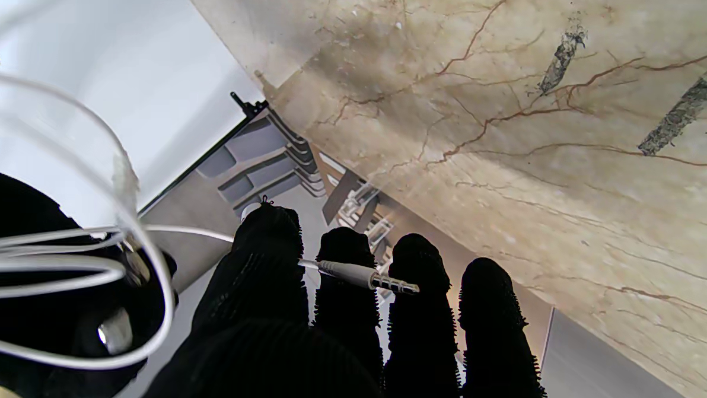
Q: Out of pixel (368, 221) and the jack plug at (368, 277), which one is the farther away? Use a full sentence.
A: Of pixel (368, 221) and the jack plug at (368, 277), the one sitting further away is pixel (368, 221).
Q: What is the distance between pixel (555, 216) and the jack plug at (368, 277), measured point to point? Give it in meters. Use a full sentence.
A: The real-world distance between pixel (555, 216) and the jack plug at (368, 277) is approximately 0.212 m.
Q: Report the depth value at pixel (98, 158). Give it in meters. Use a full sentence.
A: In this image, the depth of pixel (98, 158) is roughly 1.328 m.
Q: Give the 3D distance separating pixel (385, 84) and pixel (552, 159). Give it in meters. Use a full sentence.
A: The vector from pixel (385, 84) to pixel (552, 159) has a length of 0.162 m.
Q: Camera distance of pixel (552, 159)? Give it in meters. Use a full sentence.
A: Looking through the camera, pixel (552, 159) is about 0.211 m away.
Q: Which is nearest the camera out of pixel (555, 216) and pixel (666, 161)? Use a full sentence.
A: Of pixel (555, 216) and pixel (666, 161), nearest the camera position is pixel (666, 161).
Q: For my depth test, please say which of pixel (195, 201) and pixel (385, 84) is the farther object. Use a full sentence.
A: In terms of distance to the camera, between pixel (195, 201) and pixel (385, 84) the larger belongs to pixel (195, 201).
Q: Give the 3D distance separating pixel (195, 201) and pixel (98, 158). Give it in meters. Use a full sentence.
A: The straight-line distance between pixel (195, 201) and pixel (98, 158) is 0.770 m.
